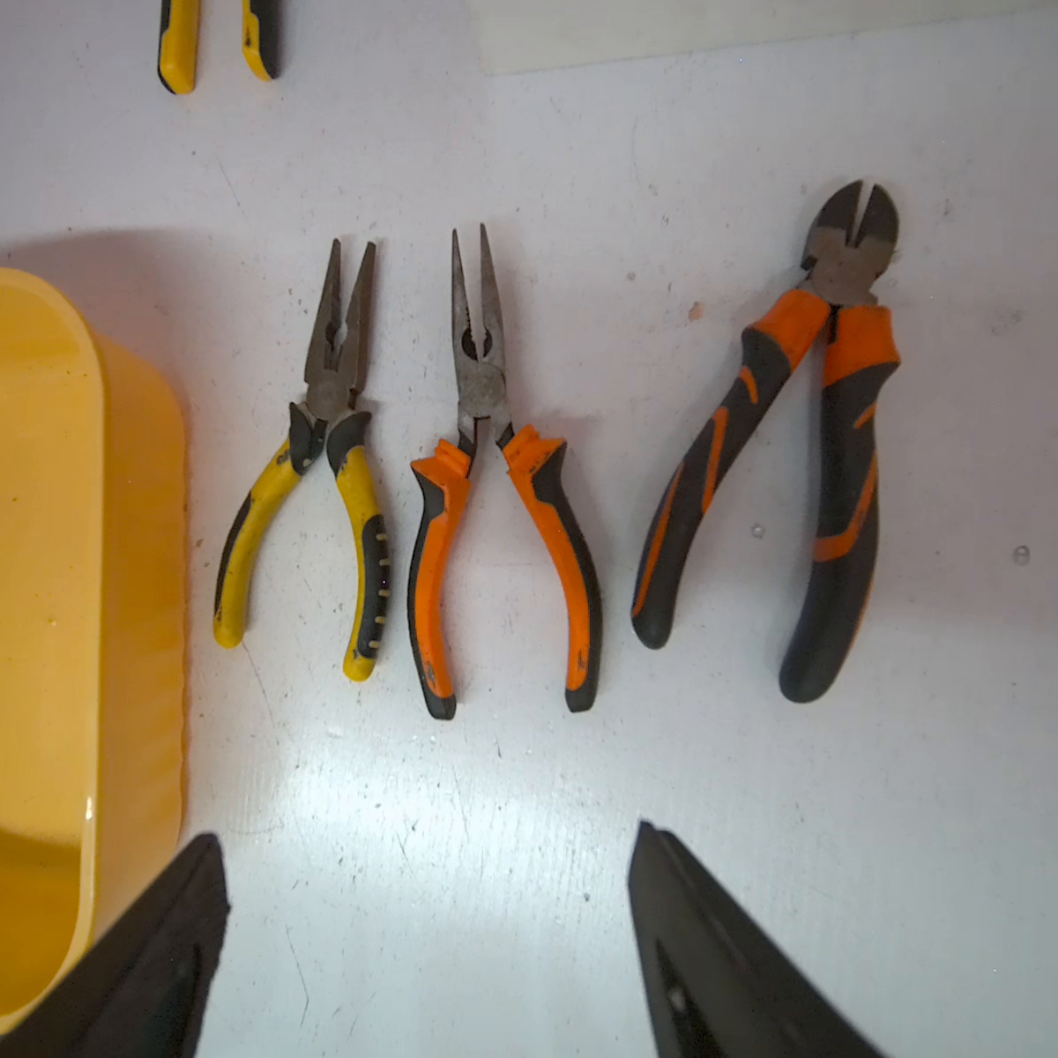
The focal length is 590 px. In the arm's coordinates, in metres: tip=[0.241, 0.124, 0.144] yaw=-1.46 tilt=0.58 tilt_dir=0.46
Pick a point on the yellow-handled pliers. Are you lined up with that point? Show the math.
Yellow-handled pliers: at (328, 428)
Spot straight below the gripper: (523, 698)
Gap right in the picture ≈ -0.077 m
Gap up in the picture ≈ 0.099 m
Picture right, in the arm's axes = (cos(yaw), sin(yaw)) = (cos(-1.46), sin(-1.46)) = (0.111, -0.994)
Picture up, in the arm's axes = (-sin(yaw), cos(yaw)) = (0.994, 0.111)
Move = gap right × picture right + gap up × picture up = -0.077 × (0.111, -0.994) + 0.099 × (0.994, 0.111) = (0.090, 0.088) m
New position = tip + move = (0.241, 0.124) + (0.090, 0.088) = (0.331, 0.212) m
Length of the move = √(0.090² + 0.088²) = 0.126 m
Lined up (within 0.02 m)? 0.126 ≥ 0.02, so no
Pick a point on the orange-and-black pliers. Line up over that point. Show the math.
Orange-and-black pliers: at (833, 306)
Spot straight below the gripper: (523, 698)
Gap right in the picture ≈ 0.105 m
Gap up in the picture ≈ 0.129 m
Picture right, in the arm's axes = (cos(yaw), sin(yaw)) = (cos(-1.46), sin(-1.46)) = (0.111, -0.994)
Picture up, in the arm's axes = (-sin(yaw), cos(yaw)) = (0.994, 0.111)
Move = gap right × picture right + gap up × picture up = 0.105 × (0.111, -0.994) + 0.129 × (0.994, 0.111) = (0.140, -0.090) m
New position = tip + move = (0.241, 0.124) + (0.140, -0.090) = (0.381, 0.034) m
Length of the move = √(0.140² + (-0.090)²) = 0.166 m
Lined up before moving (within 0.02 m)? 0.166 ≥ 0.02, so no
